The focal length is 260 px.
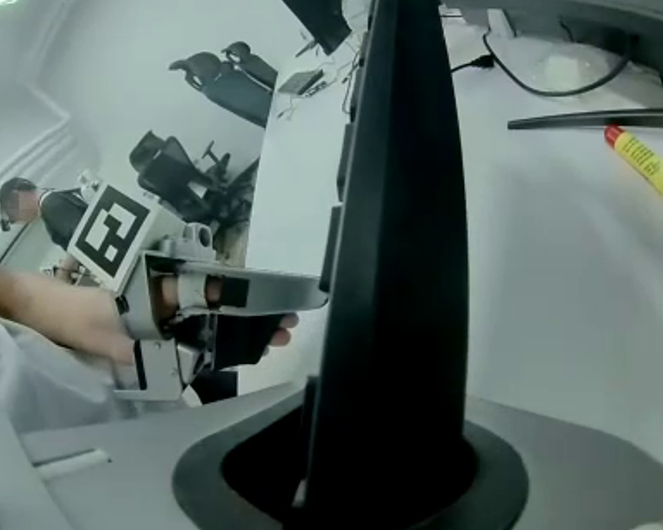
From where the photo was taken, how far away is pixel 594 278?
4.94 inches

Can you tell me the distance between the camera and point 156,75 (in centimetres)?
211.5

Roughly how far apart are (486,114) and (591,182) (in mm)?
156

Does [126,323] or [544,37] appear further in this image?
[544,37]

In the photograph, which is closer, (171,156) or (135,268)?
(135,268)

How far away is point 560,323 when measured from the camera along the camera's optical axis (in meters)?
0.132

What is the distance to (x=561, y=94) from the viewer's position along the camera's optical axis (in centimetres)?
17.6

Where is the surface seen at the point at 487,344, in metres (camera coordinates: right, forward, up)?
(0.107, 0.160, -0.057)

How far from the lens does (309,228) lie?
1.175 feet

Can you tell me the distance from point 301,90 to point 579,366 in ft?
3.279

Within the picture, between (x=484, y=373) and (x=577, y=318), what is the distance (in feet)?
0.237

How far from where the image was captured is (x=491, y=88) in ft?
0.857

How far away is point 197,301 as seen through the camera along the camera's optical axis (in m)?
0.171

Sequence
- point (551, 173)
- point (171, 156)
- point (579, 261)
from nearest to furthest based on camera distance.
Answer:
point (579, 261), point (551, 173), point (171, 156)

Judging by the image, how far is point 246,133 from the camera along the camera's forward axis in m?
2.752

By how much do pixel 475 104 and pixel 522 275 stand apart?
0.242 meters

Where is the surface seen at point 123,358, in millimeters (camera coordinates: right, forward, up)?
(-170, 180, -77)
